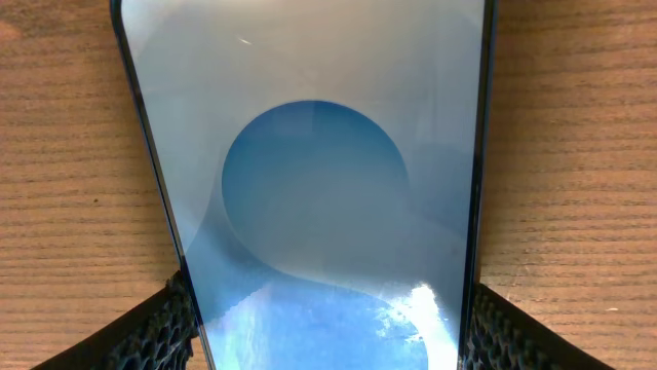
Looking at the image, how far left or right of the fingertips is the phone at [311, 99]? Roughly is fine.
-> left by 3 mm
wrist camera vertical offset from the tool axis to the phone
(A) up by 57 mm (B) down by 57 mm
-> A
